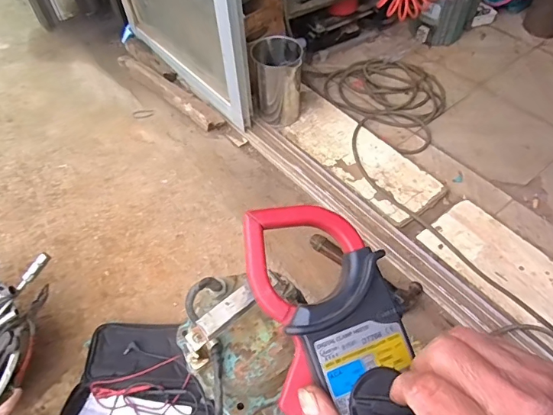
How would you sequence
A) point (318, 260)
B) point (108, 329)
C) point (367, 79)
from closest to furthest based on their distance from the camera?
point (108, 329), point (318, 260), point (367, 79)

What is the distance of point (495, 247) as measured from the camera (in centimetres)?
106.3

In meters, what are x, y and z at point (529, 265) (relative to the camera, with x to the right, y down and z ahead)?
(0.597, 0.136, 1.035)

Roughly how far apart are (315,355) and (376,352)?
4.1 cm

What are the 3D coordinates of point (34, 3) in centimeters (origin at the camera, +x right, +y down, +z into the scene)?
(-81.1, -68.6, 147.1)

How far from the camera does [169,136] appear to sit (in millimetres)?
1223

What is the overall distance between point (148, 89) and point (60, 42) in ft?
1.330

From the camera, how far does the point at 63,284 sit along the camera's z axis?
931 millimetres

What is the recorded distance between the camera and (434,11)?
1578 millimetres

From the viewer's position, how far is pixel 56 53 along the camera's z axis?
4.789 ft

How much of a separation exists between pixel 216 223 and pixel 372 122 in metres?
0.648

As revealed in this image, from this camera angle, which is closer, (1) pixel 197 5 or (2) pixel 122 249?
(2) pixel 122 249

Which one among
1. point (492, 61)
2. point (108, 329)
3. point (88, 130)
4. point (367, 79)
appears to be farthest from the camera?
point (492, 61)

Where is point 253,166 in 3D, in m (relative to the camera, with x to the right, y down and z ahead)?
(-0.062, -0.113, 1.216)

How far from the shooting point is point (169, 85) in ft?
4.540

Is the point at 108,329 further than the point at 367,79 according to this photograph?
No

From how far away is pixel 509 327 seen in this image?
90.9 centimetres

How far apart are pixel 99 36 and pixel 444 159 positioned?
4.062 ft

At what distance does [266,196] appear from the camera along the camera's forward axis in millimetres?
1117

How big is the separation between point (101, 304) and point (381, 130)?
0.924 m

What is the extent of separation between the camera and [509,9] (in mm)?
1905

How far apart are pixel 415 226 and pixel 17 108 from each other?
3.861 ft

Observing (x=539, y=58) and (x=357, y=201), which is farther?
(x=539, y=58)
